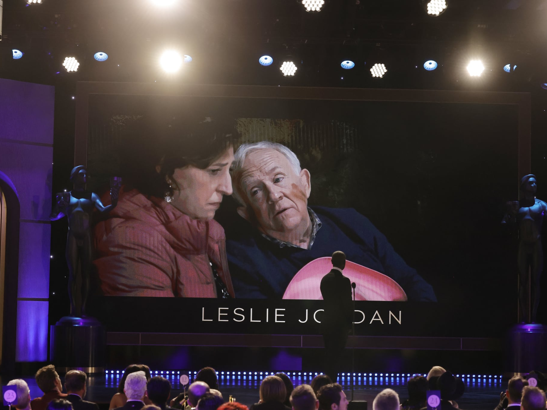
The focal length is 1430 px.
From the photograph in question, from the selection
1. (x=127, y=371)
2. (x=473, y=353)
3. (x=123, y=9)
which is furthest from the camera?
(x=473, y=353)

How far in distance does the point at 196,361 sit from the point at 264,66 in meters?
3.65

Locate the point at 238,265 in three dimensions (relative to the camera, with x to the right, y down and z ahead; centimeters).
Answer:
(-43, 74, 1747)

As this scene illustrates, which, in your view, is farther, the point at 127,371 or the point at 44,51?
the point at 44,51

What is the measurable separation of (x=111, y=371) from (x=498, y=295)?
4815mm

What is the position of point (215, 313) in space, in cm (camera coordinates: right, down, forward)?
(-70, 132, 1740)

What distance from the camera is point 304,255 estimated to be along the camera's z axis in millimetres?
17580

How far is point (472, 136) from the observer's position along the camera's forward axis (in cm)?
1790

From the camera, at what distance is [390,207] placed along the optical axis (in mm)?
17726

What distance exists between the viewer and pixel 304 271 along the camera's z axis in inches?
689

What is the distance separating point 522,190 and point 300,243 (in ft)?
9.09

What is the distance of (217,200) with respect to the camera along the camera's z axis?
57.8ft

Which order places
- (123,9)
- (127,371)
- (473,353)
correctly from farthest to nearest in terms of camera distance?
(473,353) → (123,9) → (127,371)

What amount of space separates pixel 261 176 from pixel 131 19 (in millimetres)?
3511

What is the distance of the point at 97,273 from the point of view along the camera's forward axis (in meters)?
17.4

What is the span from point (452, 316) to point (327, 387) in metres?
10.9

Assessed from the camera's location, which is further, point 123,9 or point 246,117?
point 246,117

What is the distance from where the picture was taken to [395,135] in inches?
702

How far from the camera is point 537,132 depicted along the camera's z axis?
18.0m

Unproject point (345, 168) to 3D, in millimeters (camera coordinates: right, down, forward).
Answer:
(894, -446, 17723)

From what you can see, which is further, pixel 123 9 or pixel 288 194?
pixel 288 194

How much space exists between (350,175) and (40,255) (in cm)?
392

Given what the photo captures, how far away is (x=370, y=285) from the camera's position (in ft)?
57.4
